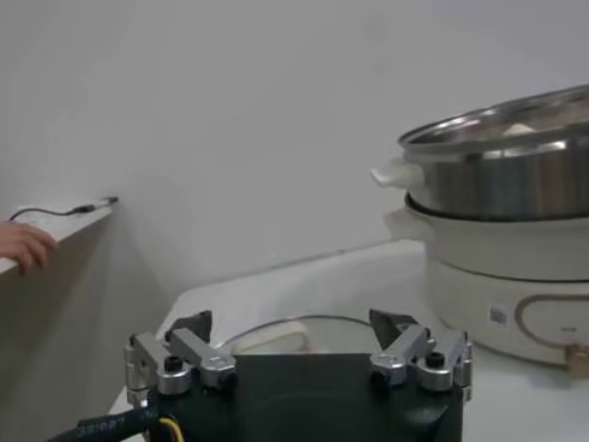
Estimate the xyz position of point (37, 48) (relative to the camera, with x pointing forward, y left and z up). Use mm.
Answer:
(707, 479, 321)

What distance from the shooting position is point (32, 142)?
75.3cm

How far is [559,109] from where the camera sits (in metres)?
0.524

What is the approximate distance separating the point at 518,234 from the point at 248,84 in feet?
1.736

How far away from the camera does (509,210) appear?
339 mm

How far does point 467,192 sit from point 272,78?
0.461 m

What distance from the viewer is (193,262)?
810mm

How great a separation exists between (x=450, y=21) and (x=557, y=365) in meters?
0.561

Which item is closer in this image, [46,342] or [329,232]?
[329,232]

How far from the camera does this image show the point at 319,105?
0.723m

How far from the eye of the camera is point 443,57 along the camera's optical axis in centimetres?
69.8

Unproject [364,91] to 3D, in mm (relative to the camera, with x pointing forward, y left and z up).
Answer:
(715, -122, 228)

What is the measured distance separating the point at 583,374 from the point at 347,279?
14.49 inches

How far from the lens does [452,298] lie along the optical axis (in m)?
0.423

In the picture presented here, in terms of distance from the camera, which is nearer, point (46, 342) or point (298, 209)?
point (298, 209)

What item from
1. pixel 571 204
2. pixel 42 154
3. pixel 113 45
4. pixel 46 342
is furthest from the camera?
pixel 46 342

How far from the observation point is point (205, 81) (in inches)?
28.23

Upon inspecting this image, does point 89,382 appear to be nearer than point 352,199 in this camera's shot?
No

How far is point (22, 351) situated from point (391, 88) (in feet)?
3.240

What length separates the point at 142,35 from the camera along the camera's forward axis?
2.290 ft

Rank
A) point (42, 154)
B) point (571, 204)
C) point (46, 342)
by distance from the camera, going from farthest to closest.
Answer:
point (46, 342) > point (42, 154) > point (571, 204)

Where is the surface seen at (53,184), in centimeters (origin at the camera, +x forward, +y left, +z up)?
(77.4, 49.3, 7.5)

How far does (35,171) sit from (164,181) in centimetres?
27.2
